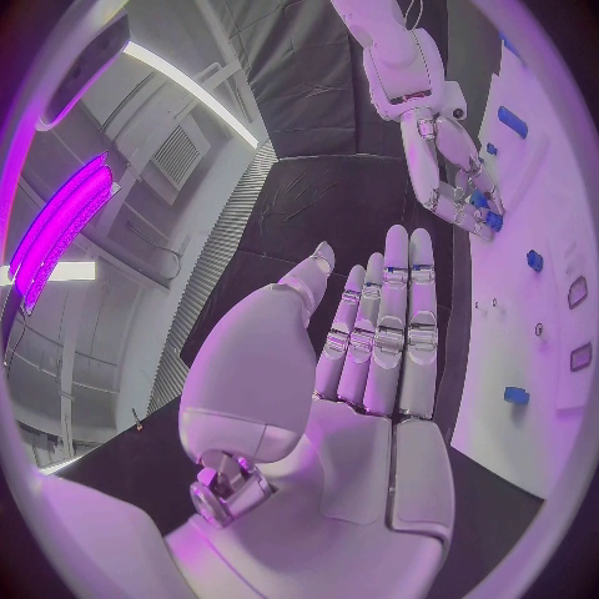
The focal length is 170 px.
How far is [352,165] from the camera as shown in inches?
37.96

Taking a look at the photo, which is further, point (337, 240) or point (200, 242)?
point (200, 242)

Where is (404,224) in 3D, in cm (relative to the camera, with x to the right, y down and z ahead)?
(51.6, -30.7, 72.7)

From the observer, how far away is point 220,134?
1.892 metres

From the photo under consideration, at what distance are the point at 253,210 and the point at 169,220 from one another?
1520 millimetres

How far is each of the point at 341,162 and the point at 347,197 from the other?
297mm

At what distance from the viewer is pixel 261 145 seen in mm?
1636

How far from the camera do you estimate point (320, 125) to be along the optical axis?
94.2 cm

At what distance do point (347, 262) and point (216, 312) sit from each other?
860 mm

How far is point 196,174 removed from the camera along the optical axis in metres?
1.850

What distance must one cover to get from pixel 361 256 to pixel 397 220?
10.15 inches

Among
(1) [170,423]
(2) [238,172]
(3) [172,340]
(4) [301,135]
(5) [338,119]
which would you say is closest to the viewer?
(1) [170,423]

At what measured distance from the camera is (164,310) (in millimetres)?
1523

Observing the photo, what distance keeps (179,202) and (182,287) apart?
108.1 centimetres

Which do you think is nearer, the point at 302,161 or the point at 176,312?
the point at 302,161

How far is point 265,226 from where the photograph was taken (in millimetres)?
1088

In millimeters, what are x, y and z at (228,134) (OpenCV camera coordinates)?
(-1072, -1955, 1908)

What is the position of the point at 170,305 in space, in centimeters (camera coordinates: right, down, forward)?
(-141.4, 4.2, 150.3)

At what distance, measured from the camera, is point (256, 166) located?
1515 millimetres

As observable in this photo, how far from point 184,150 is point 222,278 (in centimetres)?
177.4

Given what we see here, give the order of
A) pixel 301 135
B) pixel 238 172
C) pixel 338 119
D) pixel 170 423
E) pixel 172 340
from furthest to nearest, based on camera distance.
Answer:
pixel 238 172
pixel 172 340
pixel 301 135
pixel 338 119
pixel 170 423

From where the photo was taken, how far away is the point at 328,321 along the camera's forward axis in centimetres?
74.4

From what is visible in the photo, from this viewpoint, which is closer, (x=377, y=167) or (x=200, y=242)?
(x=377, y=167)
